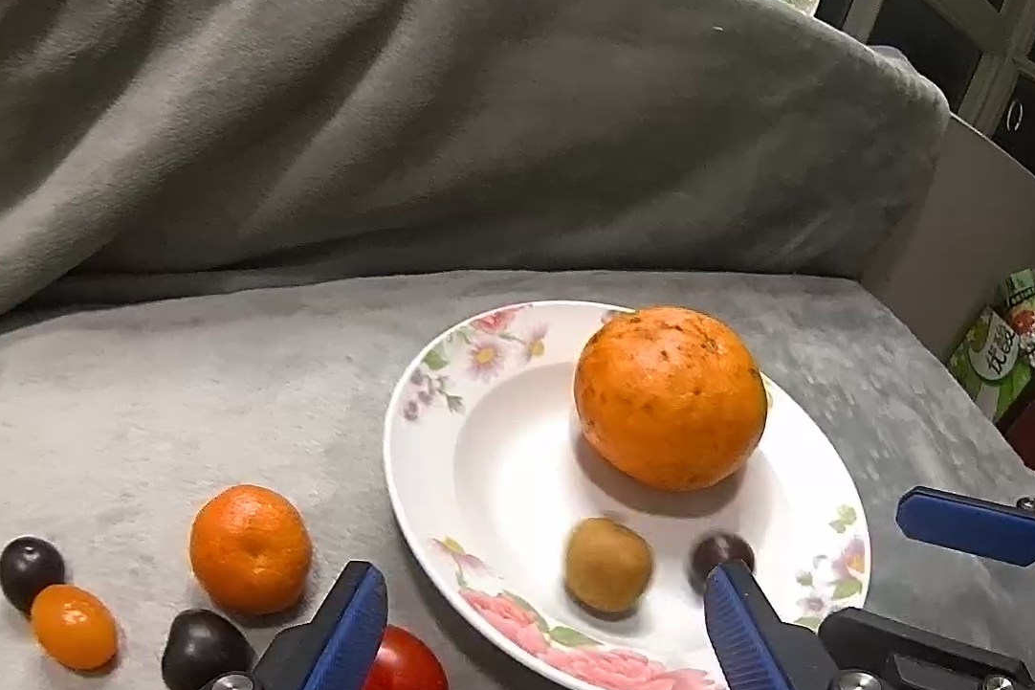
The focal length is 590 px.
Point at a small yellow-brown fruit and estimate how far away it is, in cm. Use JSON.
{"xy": [608, 563], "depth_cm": 17.0}
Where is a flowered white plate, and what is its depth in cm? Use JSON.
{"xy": [463, 472], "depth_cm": 19.4}
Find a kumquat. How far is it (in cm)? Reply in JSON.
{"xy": [73, 625], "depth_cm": 11.5}
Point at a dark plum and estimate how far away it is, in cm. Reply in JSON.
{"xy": [728, 545], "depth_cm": 18.9}
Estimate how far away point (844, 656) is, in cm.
11.9
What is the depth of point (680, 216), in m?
0.347
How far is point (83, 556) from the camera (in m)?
0.144
